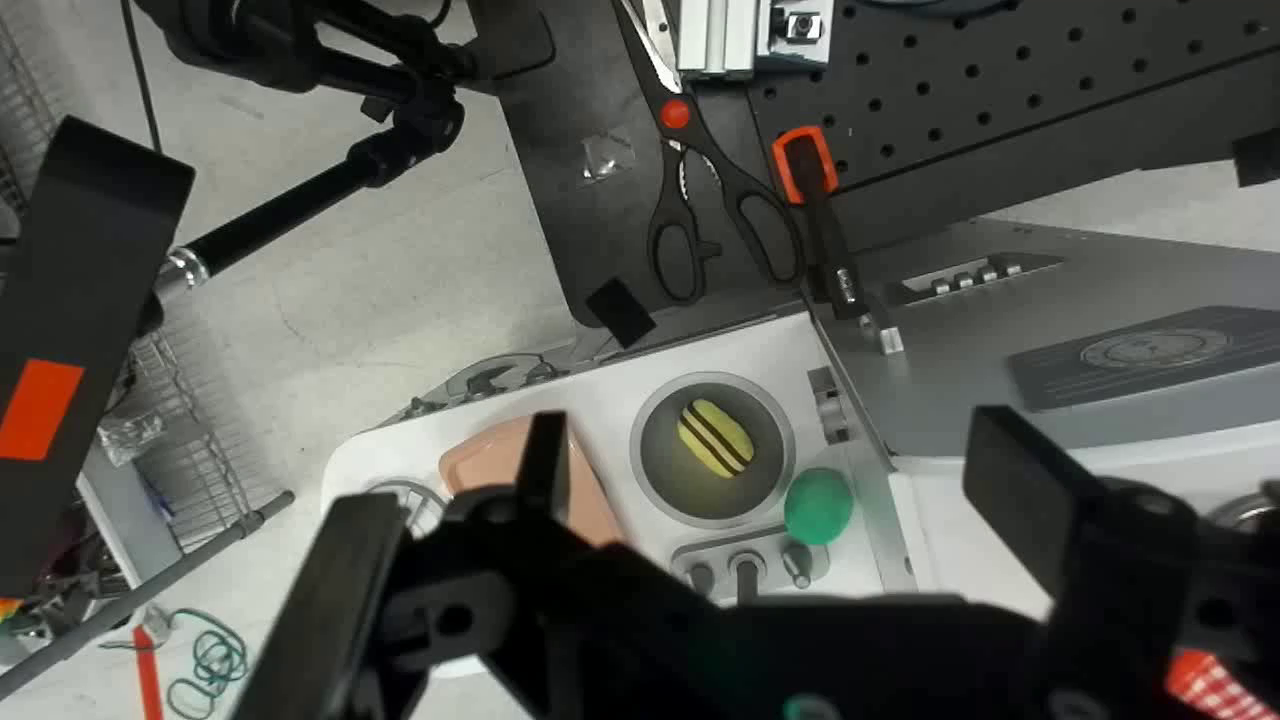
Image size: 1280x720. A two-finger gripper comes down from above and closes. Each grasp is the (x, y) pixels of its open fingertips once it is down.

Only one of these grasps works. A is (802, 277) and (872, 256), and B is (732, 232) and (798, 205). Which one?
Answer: A

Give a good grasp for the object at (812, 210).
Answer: [[789, 234], [856, 212]]

